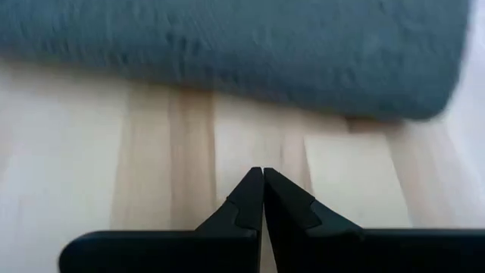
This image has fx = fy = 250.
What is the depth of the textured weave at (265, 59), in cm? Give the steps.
Physical size ≈ 20.3 cm
Opposite edges: (34, 59), (459, 59)
Size in pixels = 459 - 34 = 425 px
Distance = focal length * physical size / size in pixels = 250 * 20.3 / 425 = 11.9 cm
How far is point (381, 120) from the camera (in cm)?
13.4
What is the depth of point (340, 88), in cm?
11.6
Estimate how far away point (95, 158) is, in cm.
11.0
